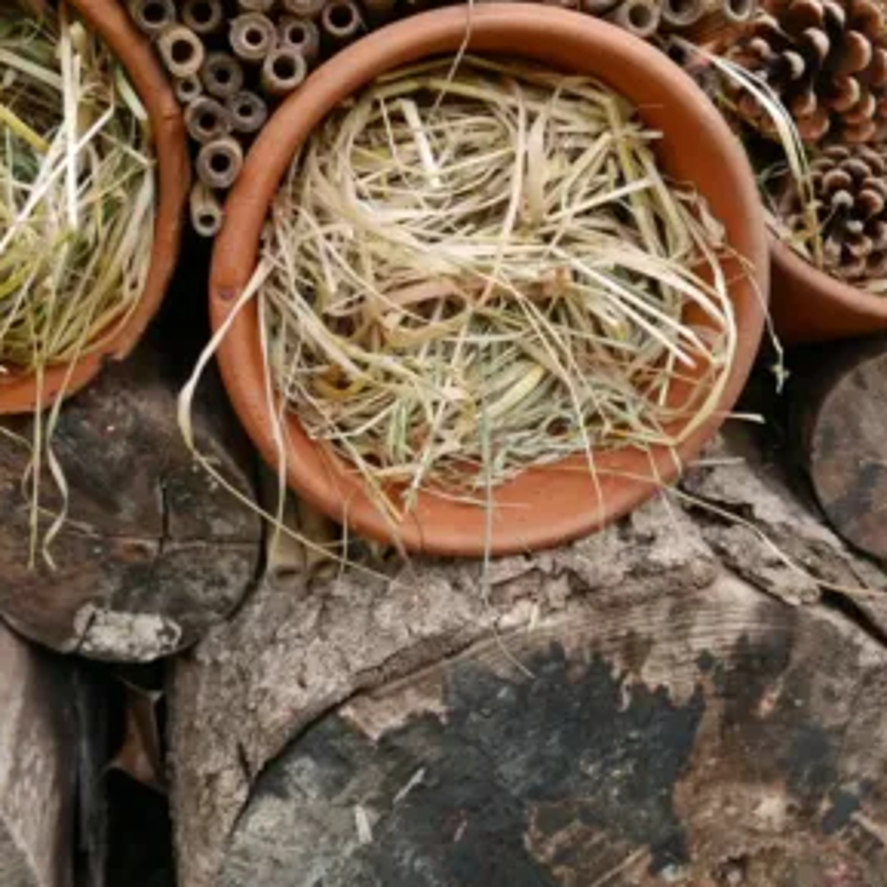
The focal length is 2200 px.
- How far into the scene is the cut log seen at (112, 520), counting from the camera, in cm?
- about 60.6 centimetres
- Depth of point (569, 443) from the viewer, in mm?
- about 603 millimetres
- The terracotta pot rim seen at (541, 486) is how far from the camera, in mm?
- about 604 millimetres
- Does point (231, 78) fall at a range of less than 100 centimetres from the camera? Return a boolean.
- true
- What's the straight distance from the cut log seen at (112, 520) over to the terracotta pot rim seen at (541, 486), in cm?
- about 11.9 centimetres
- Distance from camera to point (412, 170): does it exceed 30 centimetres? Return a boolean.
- true
